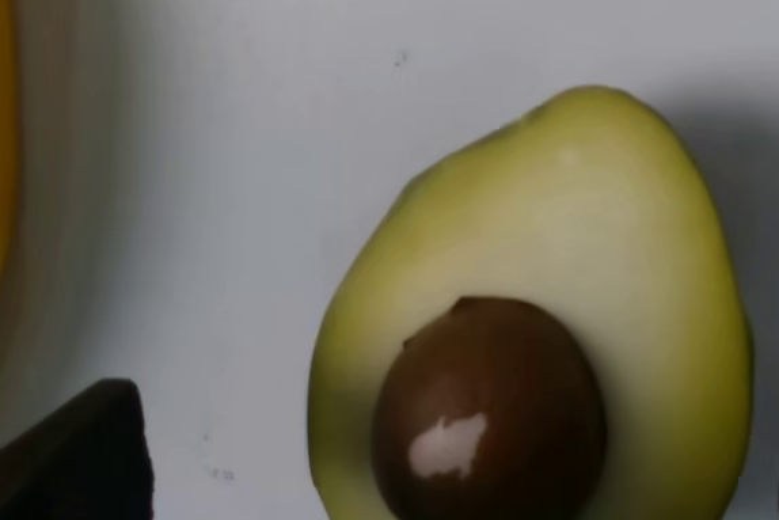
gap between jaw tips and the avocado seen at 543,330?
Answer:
approx. 0.9 inches
